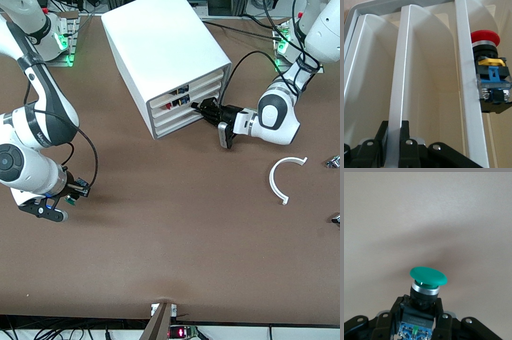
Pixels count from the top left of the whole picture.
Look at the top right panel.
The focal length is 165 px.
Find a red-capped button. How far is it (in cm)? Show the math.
Location: (485, 39)
Edge pixels: (471, 35), (499, 39)
Size in the image = √((499 - 471)² + (39 - 35)²) = 28 px
Physical size ≈ 2.9 cm
Distance from the camera = focal length · physical size / size in the image = 165 · 2.9 / 28 = 17.1 cm
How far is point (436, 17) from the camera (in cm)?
22.5
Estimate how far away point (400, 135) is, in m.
0.136
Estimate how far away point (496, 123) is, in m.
0.273
